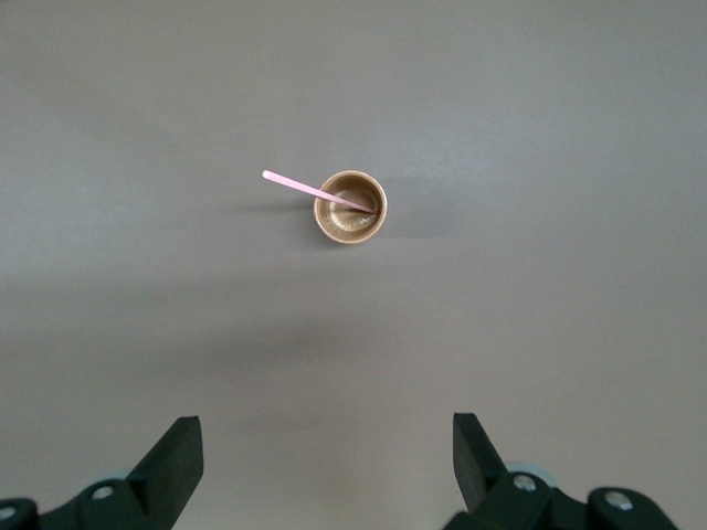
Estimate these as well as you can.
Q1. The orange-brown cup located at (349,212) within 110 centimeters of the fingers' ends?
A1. Yes

